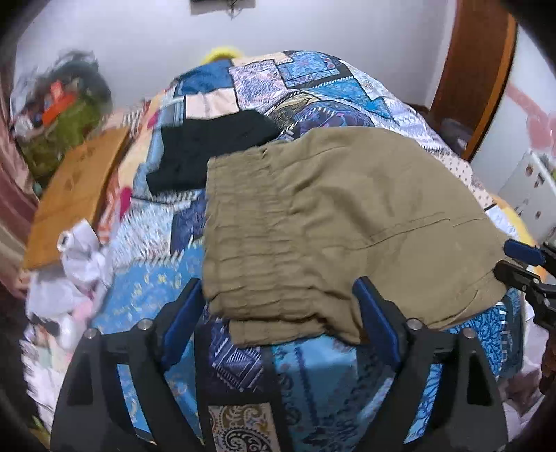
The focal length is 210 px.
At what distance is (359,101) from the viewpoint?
449 millimetres

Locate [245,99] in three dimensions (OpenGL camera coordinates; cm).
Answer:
(-10.1, 37.8, -56.4)

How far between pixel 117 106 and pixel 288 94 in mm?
1479

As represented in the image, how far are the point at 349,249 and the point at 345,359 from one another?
0.07 metres

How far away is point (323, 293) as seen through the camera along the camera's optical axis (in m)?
0.10

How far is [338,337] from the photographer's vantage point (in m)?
0.10

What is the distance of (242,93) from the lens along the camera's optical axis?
22.25 inches

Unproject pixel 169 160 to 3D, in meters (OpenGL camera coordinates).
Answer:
(-0.221, 0.129, -0.378)

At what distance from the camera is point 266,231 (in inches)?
4.94

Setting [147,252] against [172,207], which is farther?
[172,207]

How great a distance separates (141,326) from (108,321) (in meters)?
0.20

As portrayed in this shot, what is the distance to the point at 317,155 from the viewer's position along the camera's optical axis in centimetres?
16.9

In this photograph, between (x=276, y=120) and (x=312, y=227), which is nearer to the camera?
(x=312, y=227)

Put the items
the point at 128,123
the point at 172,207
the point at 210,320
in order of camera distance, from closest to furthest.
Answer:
the point at 210,320 → the point at 172,207 → the point at 128,123

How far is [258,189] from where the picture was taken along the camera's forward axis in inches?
5.77

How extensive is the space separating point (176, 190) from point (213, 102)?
36.2cm

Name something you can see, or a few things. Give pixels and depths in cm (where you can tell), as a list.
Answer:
- cardboard box (73, 195)
- black folded garment (209, 150): 39.8 cm
- blue patchwork bedspread (313, 376): 9.2 cm
- cluttered green bag (66, 115)

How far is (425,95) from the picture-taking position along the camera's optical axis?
5.399 feet
